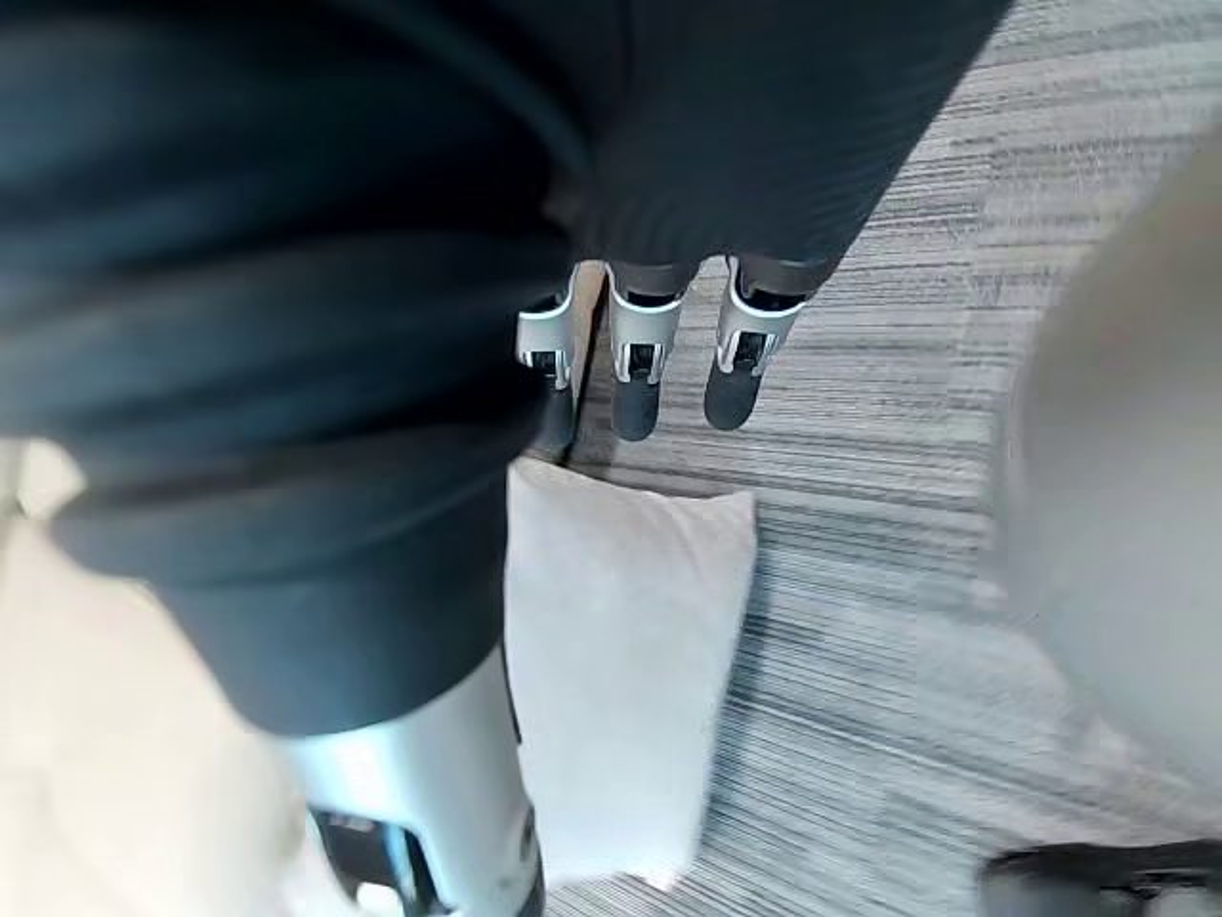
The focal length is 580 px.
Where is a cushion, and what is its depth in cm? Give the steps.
Position in the image: (621, 669)
Endpoints: (622, 874), (633, 490)
Apparent size = sqrt((633 - 622)^2 + (874 - 490)^2) = 384 px
Real size: about 35.1 cm
Distance from the camera = focal length * real size / apparent size = 580 * 35.1 / 384 = 53.0 cm
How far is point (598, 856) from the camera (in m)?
0.495
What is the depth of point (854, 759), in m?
0.531
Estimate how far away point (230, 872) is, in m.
0.402
